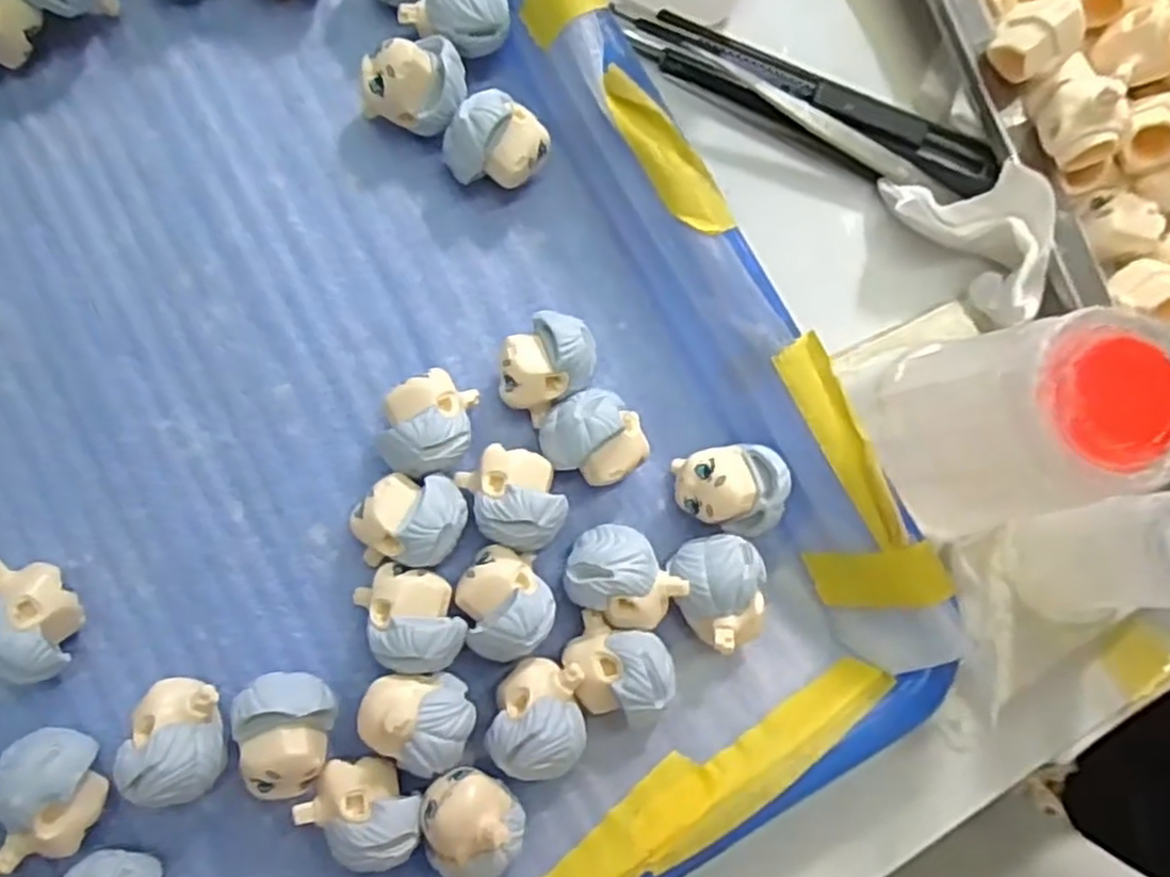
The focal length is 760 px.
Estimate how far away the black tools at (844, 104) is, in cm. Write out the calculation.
Edges: (626, 34), (992, 187)
Actual span ≈ 12.0 cm
Apparent span = √((992 - 626)² + (187 - 34)²) = 397 px
Depth = focal length · actual span / apparent span = 760 · 12.0 / 397 = 23.0 cm
